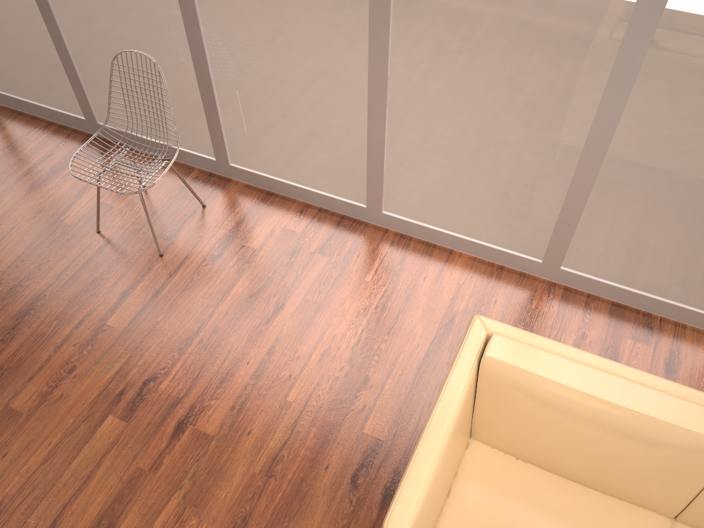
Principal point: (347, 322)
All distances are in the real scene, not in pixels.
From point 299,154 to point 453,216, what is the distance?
0.93m

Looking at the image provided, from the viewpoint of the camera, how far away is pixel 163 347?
3083 millimetres

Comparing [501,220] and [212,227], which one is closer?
[501,220]

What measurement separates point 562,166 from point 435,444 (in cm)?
155

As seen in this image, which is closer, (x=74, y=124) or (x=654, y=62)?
(x=654, y=62)

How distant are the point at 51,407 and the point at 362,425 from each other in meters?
1.48

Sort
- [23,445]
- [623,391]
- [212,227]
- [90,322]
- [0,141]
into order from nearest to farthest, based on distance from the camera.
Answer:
[623,391]
[23,445]
[90,322]
[212,227]
[0,141]

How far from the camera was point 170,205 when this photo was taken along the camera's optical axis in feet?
12.1

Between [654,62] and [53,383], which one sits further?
[53,383]

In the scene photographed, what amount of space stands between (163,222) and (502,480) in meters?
2.47

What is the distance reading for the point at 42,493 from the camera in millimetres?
2638

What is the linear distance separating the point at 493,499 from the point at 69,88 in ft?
11.6

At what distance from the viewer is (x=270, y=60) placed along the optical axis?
9.87 ft

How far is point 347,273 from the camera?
132 inches

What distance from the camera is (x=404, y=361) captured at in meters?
3.01

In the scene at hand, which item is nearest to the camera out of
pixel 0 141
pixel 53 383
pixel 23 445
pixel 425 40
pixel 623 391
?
pixel 623 391

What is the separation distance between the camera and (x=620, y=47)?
7.41ft

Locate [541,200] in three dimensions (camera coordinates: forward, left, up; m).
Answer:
(2.93, -0.94, 0.59)

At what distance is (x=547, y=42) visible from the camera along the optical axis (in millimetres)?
2367

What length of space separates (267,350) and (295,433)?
0.49 meters

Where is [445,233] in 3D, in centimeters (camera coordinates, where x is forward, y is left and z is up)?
(337, -54, 50)

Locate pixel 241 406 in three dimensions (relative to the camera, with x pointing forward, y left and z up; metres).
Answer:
(2.87, 0.50, -0.40)

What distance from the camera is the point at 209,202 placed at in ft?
12.2
